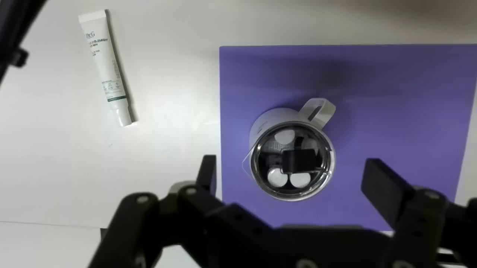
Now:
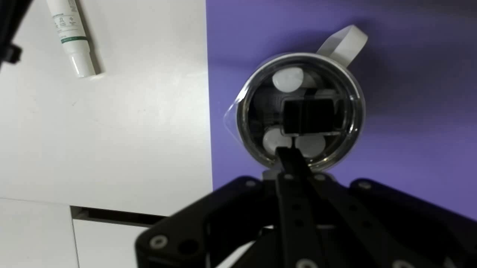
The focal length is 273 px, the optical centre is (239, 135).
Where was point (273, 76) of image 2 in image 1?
[275, 135]
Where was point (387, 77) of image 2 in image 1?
[351, 125]
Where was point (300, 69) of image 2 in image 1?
[292, 130]
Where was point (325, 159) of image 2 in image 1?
[310, 189]
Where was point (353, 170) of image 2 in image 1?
[330, 192]
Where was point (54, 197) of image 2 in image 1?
[88, 221]
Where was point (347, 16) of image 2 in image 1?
[321, 82]
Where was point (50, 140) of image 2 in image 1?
[88, 174]
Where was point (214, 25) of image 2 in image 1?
[225, 87]
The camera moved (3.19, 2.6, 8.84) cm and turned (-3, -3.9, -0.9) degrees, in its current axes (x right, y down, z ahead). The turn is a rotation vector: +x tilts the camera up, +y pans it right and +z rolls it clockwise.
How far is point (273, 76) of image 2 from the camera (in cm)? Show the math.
Match in image 1: (275, 135)
Lens distortion: small
With the camera's turn undone = (275, 135) rotated by (3, 3.9, 0.9) degrees = (294, 121)
Disparity in y = 121 - 76 = 45 px
Pixels from centre = 121 - 135 = -14 px
Depth = (focal length * move down - pixels from centre * move ahead) / disparity = (273 * 2.6 - (-14) * 8.84) / 45 = (709.8 - (-123.76)) / 45 = 833.56 / 45 = 18.5 cm
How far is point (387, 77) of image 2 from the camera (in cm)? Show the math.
Match in image 1: (351, 125)
Lens distortion: small
With the camera's turn undone = (351, 125) rotated by (3, 3.9, 0.9) degrees = (374, 112)
Disparity in y = 112 - 77 = 35 px
Pixels from centre = 112 - 135 = -23 px
Depth = (focal length * move down - pixels from centre * move ahead) / disparity = (273 * 2.6 - (-23) * 8.84) / 35 = (709.8 - (-203.32)) / 35 = 913.12 / 35 = 26.1 cm
